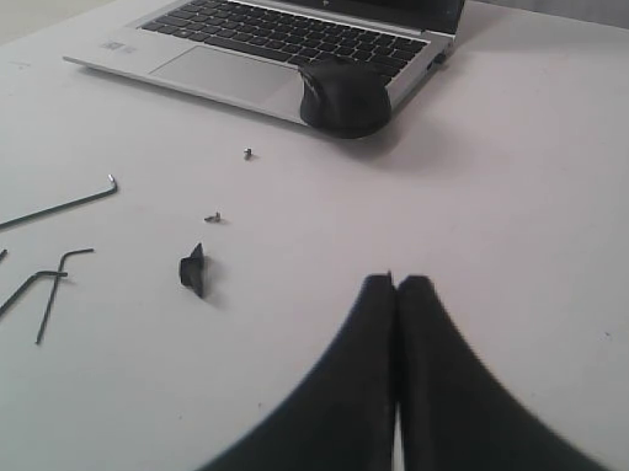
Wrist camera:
Query: Along the camera's left-right direction, which way would the small black fragment at (190, 271) have to move to get farther from the black mouse at (346, 103): left or right?
Result: left
Query: If you stood beside the camera facing the same way as the lens, which side is the small black fragment at (190, 271) on, left or right?
Result: left
